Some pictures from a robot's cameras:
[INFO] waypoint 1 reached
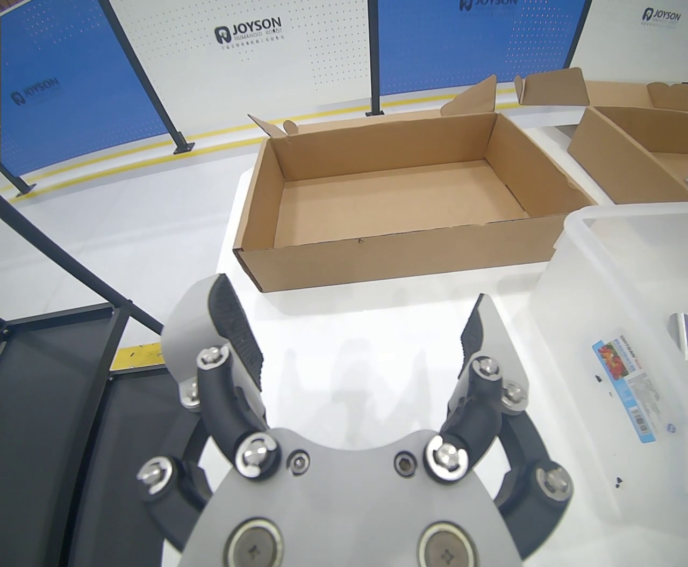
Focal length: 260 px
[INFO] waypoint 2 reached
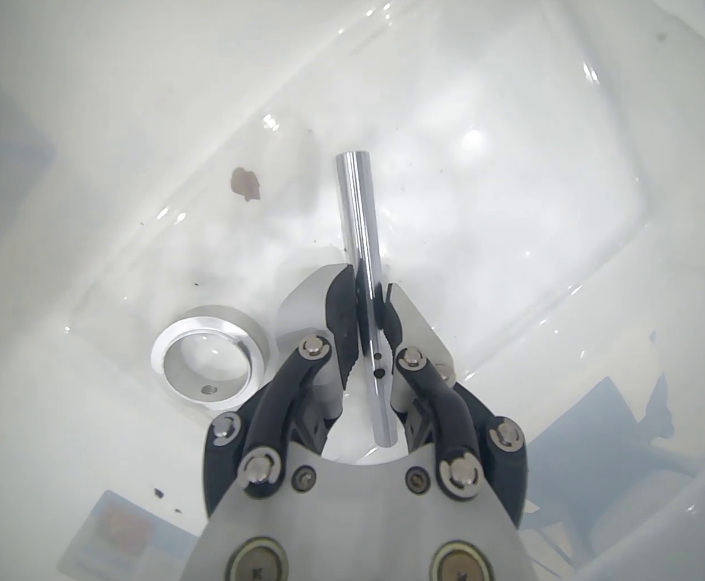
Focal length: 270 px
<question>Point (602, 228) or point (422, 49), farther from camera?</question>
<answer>Point (602, 228)</answer>
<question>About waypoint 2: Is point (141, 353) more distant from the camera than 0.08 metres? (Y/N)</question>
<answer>Y</answer>
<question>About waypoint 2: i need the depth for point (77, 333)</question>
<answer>0.12 metres</answer>
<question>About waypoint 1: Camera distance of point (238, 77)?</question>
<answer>1.48 metres</answer>
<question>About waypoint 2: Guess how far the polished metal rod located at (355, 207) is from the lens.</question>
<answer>0.12 metres</answer>
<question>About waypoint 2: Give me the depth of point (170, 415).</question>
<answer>0.14 metres</answer>
